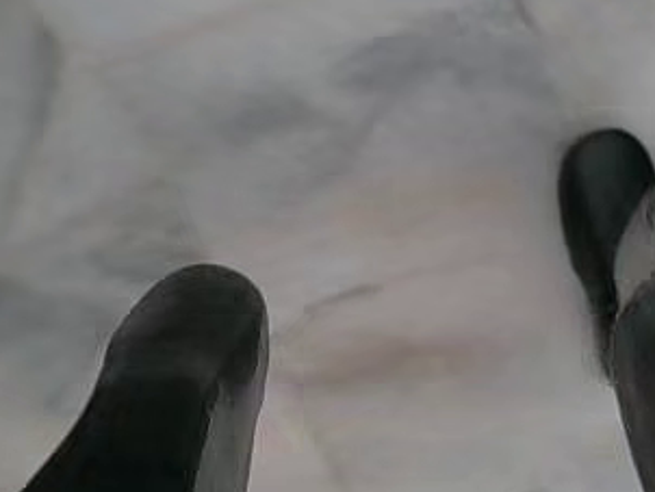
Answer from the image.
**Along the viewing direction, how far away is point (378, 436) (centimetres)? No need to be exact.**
66 cm.

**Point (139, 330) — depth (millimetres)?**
88 mm.

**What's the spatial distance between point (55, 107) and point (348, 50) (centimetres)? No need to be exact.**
22 cm.

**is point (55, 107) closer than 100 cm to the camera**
Yes.

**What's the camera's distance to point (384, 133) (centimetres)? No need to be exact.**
61 cm.

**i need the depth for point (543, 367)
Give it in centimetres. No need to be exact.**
62 cm.

